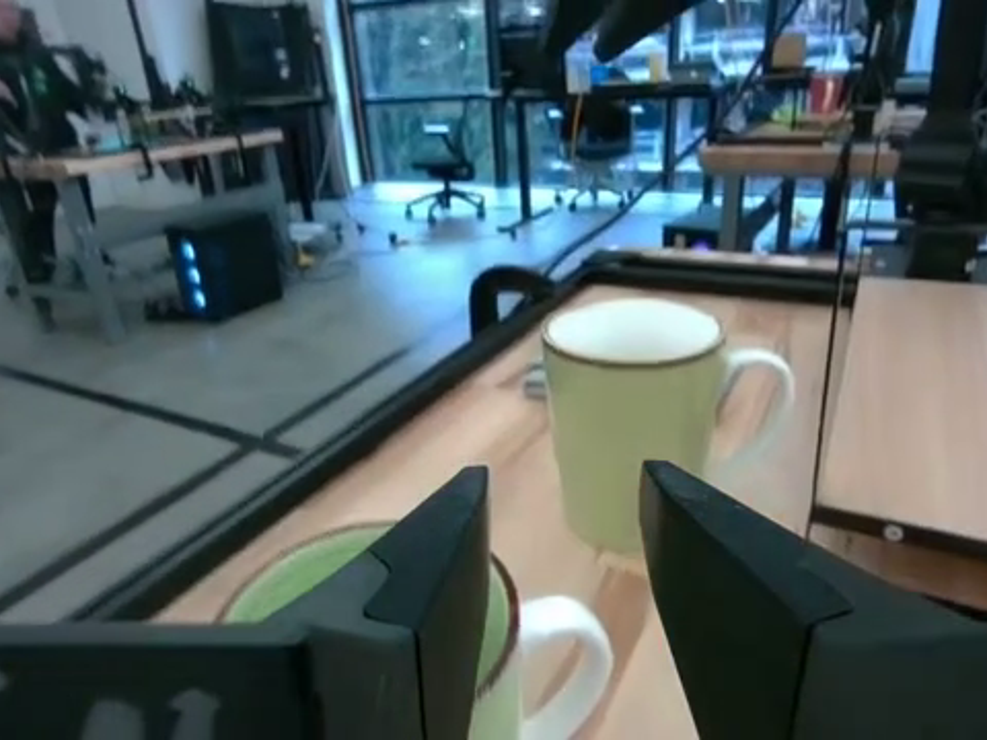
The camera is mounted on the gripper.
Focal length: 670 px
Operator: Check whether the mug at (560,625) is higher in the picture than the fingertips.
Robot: No.
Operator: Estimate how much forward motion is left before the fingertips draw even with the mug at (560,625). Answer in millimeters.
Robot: Looking down the gripper's axis, the fingertips are behind the mug at (560,625) by 72 millimeters.
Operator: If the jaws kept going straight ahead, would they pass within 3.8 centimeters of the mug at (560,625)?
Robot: no
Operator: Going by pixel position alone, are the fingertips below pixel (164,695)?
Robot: No.
